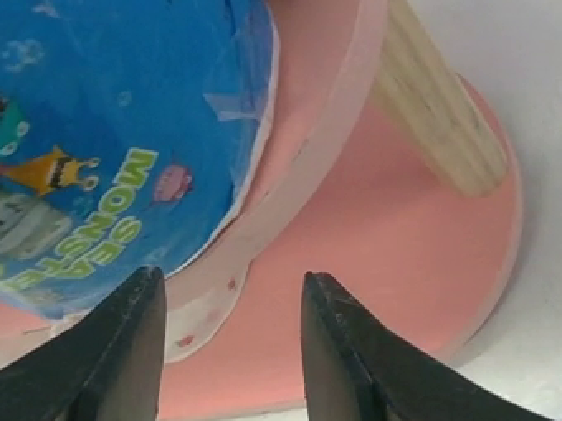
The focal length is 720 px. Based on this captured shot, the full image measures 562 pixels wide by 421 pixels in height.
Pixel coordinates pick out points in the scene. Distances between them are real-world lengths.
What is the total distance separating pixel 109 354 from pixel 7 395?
0.018 meters

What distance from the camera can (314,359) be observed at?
4.73 inches

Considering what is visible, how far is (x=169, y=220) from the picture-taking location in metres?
0.159

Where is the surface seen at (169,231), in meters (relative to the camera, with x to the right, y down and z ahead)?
(-0.025, 0.005, 0.161)

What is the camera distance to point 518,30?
1.200 feet

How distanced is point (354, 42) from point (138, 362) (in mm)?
100

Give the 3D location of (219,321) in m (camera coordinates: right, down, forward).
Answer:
(-0.031, 0.055, 0.360)

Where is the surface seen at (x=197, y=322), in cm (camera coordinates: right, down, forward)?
(-4.1, 5.5, 35.0)

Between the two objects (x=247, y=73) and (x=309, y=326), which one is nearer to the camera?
(x=309, y=326)

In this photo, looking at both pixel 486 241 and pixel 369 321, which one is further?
pixel 486 241

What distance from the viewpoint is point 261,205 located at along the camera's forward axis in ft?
0.563

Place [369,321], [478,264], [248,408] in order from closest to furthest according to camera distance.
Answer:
[369,321]
[478,264]
[248,408]

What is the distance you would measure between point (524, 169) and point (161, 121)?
0.796ft

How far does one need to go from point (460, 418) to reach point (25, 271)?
0.102 m

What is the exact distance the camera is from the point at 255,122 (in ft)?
0.552

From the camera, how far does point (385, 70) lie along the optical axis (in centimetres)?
22.5

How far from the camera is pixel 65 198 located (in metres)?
0.136

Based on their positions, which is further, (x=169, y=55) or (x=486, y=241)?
(x=486, y=241)

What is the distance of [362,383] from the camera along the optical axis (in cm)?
8.7

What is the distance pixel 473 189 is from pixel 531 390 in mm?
89

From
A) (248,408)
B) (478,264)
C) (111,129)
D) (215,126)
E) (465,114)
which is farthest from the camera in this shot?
(248,408)

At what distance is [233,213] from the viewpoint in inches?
6.76

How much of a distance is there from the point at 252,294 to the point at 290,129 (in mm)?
198
